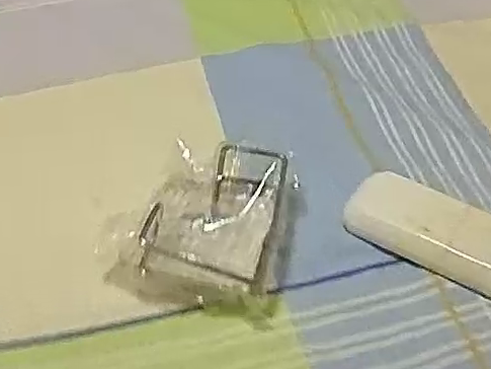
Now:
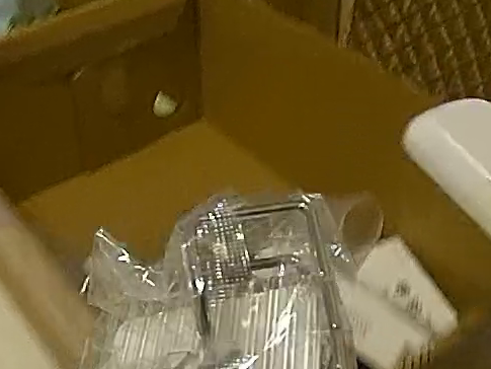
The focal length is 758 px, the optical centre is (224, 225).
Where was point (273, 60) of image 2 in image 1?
out of view
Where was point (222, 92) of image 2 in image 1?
out of view
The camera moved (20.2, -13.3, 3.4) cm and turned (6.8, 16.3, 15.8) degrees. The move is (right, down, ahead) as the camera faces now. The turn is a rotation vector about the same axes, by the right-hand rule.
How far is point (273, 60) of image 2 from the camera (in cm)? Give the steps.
Same point in image 1: out of view, so can't triangulate
Depth ~ 48.3 cm
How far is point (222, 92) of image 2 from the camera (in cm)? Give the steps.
Same point in image 1: out of view, so can't triangulate
Depth ~ 55.6 cm
